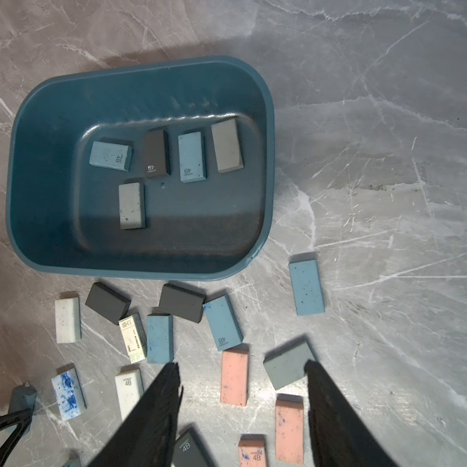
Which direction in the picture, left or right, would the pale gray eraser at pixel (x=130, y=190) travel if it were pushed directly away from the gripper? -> left
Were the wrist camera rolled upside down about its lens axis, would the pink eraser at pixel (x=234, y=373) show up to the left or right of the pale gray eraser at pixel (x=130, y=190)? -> left
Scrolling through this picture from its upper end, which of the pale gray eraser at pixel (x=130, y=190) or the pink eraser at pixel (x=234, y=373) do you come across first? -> the pale gray eraser
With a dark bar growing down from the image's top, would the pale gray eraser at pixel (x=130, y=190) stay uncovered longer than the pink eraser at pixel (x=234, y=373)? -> no
